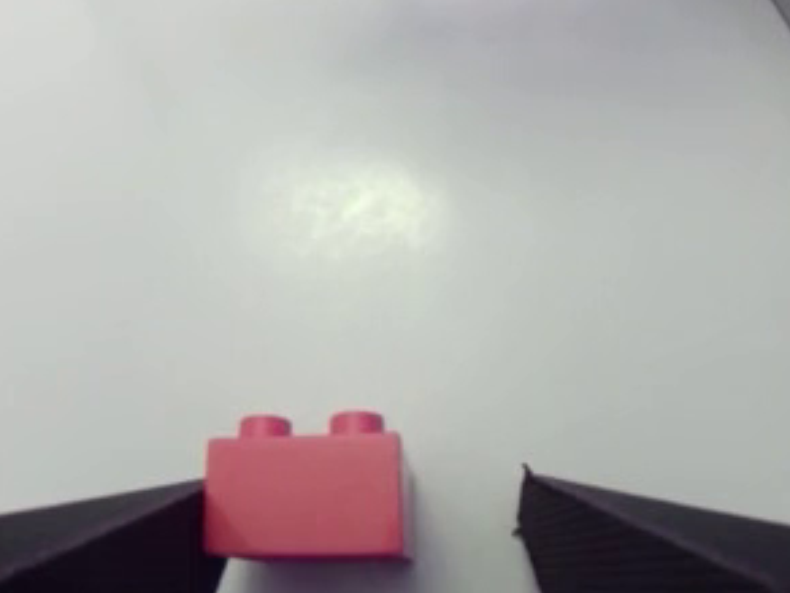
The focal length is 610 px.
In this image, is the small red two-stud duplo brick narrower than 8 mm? no
